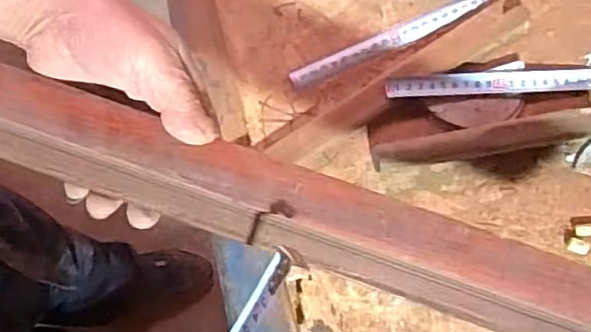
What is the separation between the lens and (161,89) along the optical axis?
326 millimetres

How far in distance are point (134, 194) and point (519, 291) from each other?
0.224m

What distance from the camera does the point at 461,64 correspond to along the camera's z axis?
0.532 metres

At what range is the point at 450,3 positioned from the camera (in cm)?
55.8

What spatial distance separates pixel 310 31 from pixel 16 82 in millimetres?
275

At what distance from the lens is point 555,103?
0.528 metres

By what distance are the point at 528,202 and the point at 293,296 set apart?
20.5 cm

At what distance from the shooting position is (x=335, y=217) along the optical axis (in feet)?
1.124

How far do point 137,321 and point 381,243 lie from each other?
0.969 metres

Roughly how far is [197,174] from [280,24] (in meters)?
0.246

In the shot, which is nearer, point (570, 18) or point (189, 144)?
point (189, 144)

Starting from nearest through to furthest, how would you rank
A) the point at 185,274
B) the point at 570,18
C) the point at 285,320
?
the point at 285,320 → the point at 570,18 → the point at 185,274

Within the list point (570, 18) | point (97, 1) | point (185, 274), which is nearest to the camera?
point (97, 1)

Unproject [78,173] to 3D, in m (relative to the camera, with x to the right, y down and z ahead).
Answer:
(-0.128, 0.004, 0.352)

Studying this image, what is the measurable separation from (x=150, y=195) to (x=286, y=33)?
0.801 ft

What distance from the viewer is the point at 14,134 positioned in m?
0.349

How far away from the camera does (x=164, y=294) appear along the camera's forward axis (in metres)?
1.197

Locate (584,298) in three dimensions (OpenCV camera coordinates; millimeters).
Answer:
(158, 73, 350)

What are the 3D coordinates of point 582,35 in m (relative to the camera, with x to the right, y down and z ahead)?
(0.250, -0.114, 0.560)

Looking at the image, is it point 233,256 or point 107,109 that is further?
point 233,256

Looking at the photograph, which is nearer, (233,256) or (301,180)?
(301,180)

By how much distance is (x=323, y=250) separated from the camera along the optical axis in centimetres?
35.6

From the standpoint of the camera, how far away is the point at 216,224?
0.354 m
